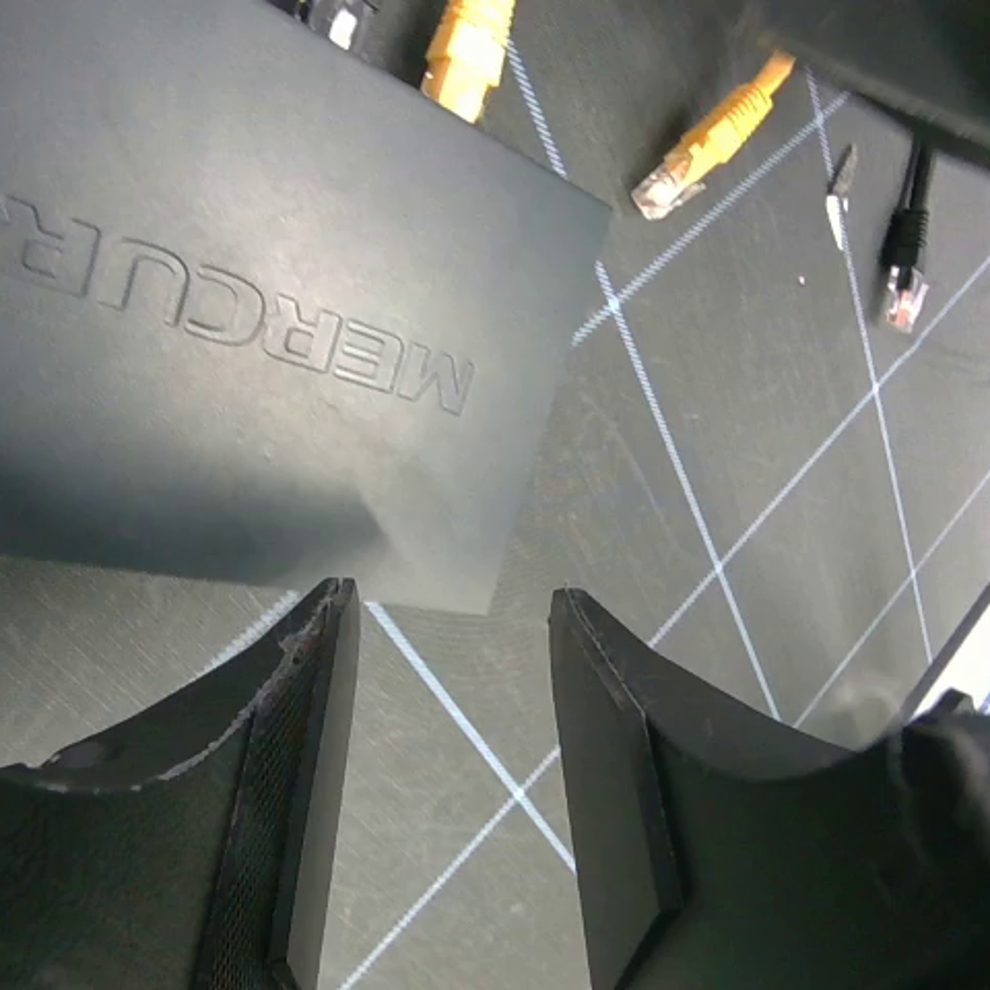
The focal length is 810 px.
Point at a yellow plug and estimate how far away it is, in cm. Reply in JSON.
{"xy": [465, 56], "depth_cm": 16.2}
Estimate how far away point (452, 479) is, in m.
0.177
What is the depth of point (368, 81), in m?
0.144
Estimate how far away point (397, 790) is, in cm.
22.4
